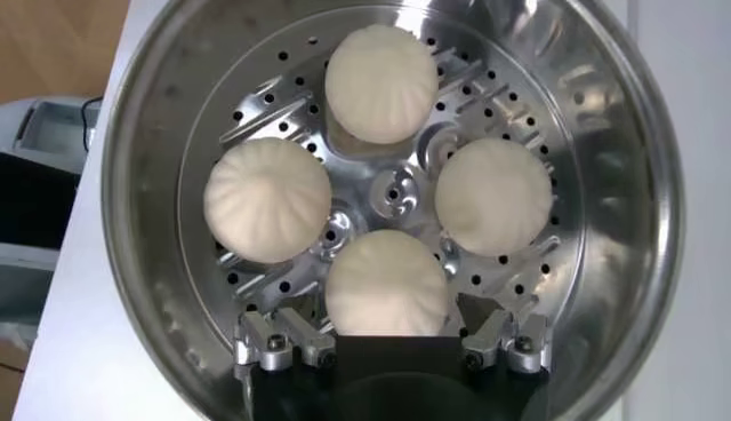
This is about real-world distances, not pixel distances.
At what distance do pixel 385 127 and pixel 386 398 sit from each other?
163mm

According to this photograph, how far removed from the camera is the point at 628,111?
21.1 centimetres

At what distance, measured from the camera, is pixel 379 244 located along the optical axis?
0.22m

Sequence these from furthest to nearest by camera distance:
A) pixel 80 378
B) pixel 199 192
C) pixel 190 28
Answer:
pixel 80 378 → pixel 199 192 → pixel 190 28

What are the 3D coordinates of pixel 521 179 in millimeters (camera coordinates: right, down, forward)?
(90, -20, 221)

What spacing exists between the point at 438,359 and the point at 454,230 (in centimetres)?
10.6

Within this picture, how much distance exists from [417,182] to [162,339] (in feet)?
0.58

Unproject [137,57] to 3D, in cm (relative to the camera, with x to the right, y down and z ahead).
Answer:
(-11.4, -7.6, 18.2)

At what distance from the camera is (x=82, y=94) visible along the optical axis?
110.4cm

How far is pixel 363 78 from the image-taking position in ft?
0.74

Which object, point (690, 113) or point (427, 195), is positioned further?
point (690, 113)

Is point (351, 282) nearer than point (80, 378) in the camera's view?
Yes

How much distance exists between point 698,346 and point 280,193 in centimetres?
39.0

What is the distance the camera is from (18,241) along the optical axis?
29.61 inches

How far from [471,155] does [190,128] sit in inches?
7.14

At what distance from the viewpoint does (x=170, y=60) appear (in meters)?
0.20

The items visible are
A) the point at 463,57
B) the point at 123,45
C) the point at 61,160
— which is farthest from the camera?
the point at 61,160

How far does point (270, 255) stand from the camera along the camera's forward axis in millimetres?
212

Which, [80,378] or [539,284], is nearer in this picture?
[539,284]

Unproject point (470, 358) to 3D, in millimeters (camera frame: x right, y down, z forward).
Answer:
(40, 59, 149)

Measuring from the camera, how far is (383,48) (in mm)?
227

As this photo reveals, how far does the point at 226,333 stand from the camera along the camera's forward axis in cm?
22.7

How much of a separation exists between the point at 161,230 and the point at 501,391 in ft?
0.63
